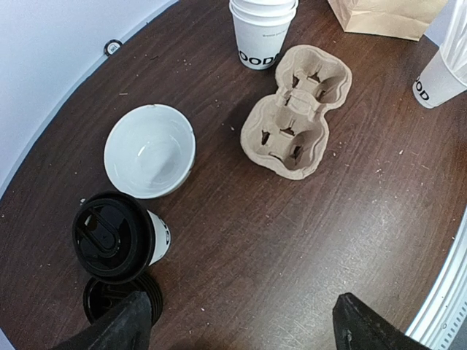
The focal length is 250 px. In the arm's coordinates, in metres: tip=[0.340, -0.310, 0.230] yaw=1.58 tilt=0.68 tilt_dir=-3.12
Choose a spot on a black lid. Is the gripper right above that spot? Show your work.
Black lid: at (114, 240)
Where the gripper would land: (244, 265)
Error right in the picture ≈ -0.114 m
Error up in the picture ≈ 0.026 m
Picture right, in the arm's axes = (cos(yaw), sin(yaw)) = (cos(1.58), sin(1.58)) = (-0.009, 1.000)
Picture up, in the arm's axes = (-sin(yaw), cos(yaw)) = (-1.000, -0.009)
Move = error right × picture right + error up × picture up = -0.114 × (-0.009, 1.000) + 0.026 × (-1.000, -0.009) = (-0.025, -0.114) m
New position = tip + move = (0.340, -0.310) + (-0.025, -0.114) = (0.315, -0.424) m
Length of the move = √((-0.025)² + (-0.114)²) = 0.117 m
Lined up (within 0.02 m)? 0.117 ≥ 0.02, so no
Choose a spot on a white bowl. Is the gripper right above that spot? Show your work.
White bowl: at (149, 149)
Where the gripper would land: (244, 265)
Error right in the picture ≈ -0.128 m
Error up in the picture ≈ 0.149 m
Picture right, in the arm's axes = (cos(yaw), sin(yaw)) = (cos(1.58), sin(1.58)) = (-0.009, 1.000)
Picture up, in the arm's axes = (-sin(yaw), cos(yaw)) = (-1.000, -0.009)
Move = error right × picture right + error up × picture up = -0.128 × (-0.009, 1.000) + 0.149 × (-1.000, -0.009) = (-0.148, -0.129) m
New position = tip + move = (0.340, -0.310) + (-0.148, -0.129) = (0.192, -0.439) m
Length of the move = √((-0.148)² + (-0.129)²) = 0.196 m
Lined up (within 0.02 m)? 0.196 ≥ 0.02, so no
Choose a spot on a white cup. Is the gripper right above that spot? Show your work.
White cup: at (436, 85)
Where the gripper would land: (244, 265)
Error right in the picture ≈ 0.325 m
Error up in the picture ≈ 0.261 m
Picture right, in the arm's axes = (cos(yaw), sin(yaw)) = (cos(1.58), sin(1.58)) = (-0.009, 1.000)
Picture up, in the arm's axes = (-sin(yaw), cos(yaw)) = (-1.000, -0.009)
Move = error right × picture right + error up × picture up = 0.325 × (-0.009, 1.000) + 0.261 × (-1.000, -0.009) = (-0.264, 0.323) m
New position = tip + move = (0.340, -0.310) + (-0.264, 0.323) = (0.076, 0.013) m
Length of the move = √((-0.264)² + 0.323²) = 0.417 m
Lined up (within 0.02 m)? 0.417 ≥ 0.02, so no
